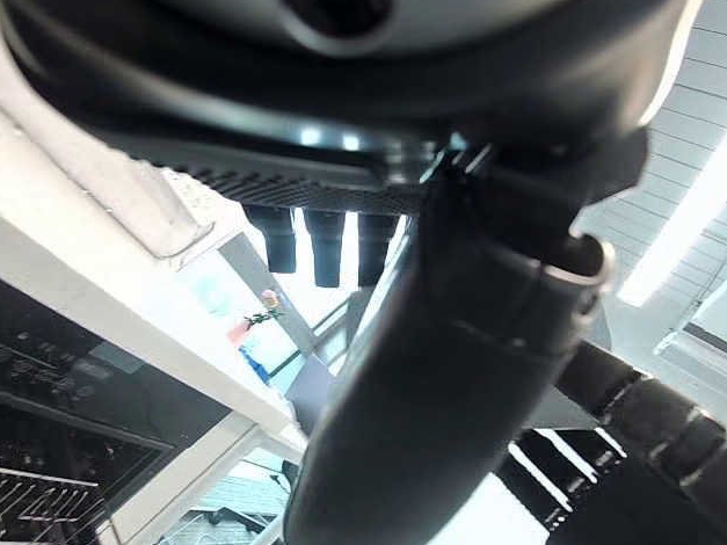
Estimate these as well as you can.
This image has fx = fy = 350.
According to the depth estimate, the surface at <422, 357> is 6.0 centimeters from the camera.
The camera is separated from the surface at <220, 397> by 47.8 centimeters.
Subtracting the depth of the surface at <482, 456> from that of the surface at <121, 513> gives 49.0 centimeters.
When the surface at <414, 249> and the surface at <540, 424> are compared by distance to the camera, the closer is the surface at <414, 249>.
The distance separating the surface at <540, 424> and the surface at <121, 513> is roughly 66.9 centimeters.
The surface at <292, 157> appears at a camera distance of 5.7 centimeters.
